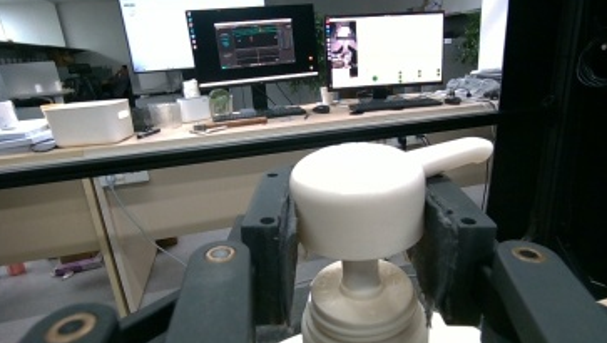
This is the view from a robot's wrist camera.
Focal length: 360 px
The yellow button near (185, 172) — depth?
yellow button not found

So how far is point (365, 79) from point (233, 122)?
0.68 metres

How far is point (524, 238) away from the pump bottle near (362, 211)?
1.56 metres

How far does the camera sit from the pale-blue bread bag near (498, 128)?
not in the image

